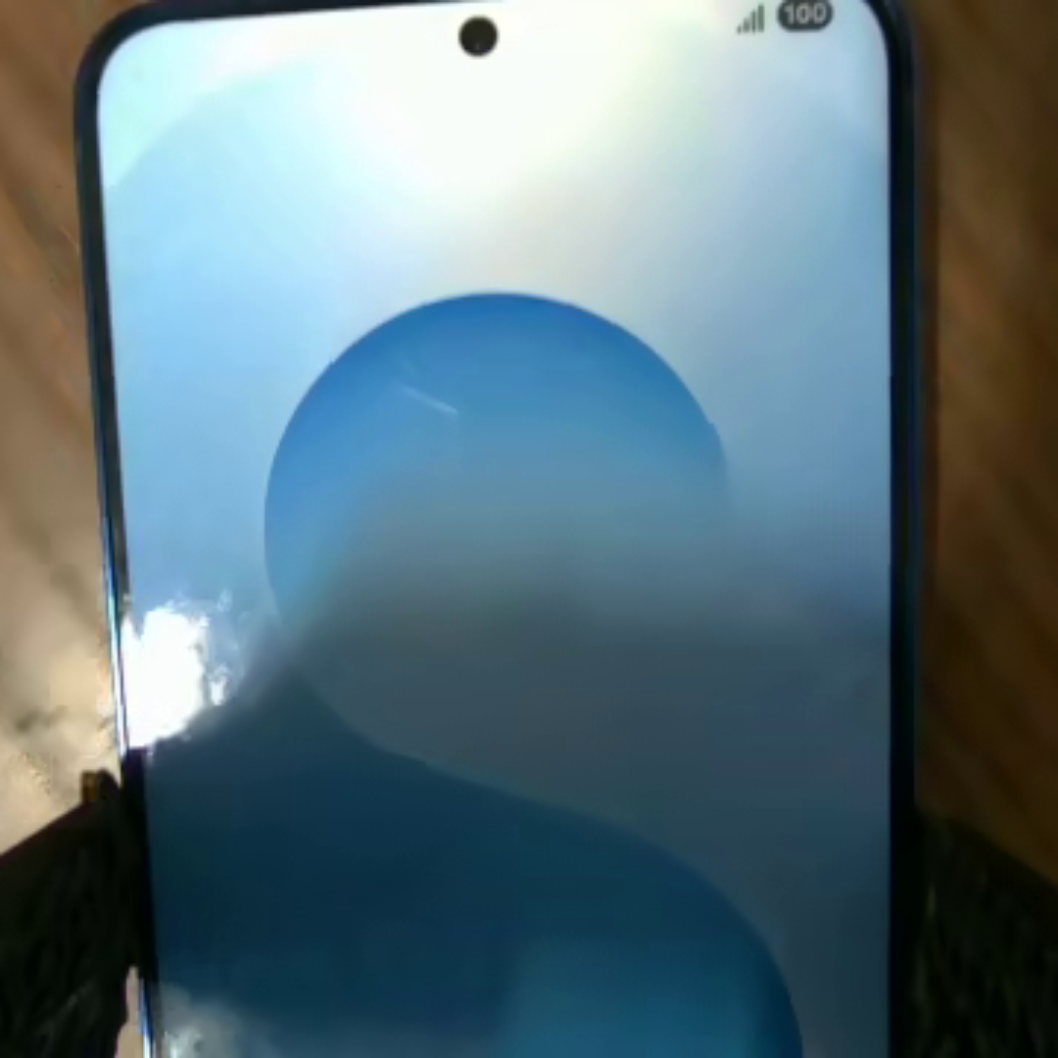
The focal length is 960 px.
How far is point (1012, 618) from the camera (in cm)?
9.7
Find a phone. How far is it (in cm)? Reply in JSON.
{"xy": [498, 236], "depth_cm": 8.7}
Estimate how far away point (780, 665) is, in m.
0.090
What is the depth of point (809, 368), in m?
0.088
